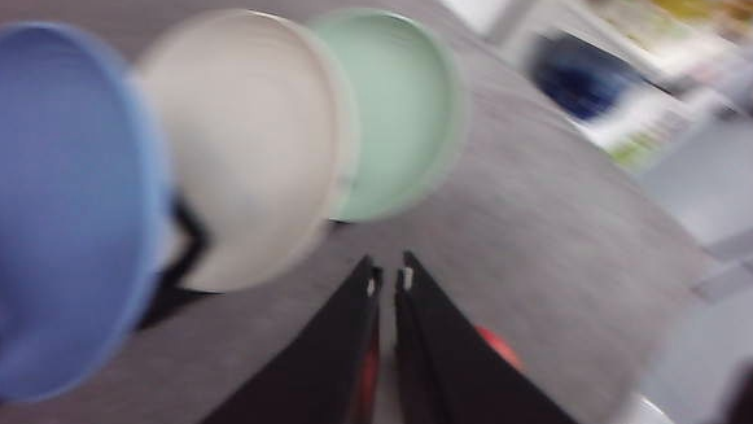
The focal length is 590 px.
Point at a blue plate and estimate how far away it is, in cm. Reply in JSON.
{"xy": [64, 200], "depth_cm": 35.3}
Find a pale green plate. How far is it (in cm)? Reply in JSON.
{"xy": [401, 73], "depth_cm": 58.7}
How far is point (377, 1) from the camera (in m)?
1.04
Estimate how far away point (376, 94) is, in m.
0.59
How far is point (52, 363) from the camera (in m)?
0.33
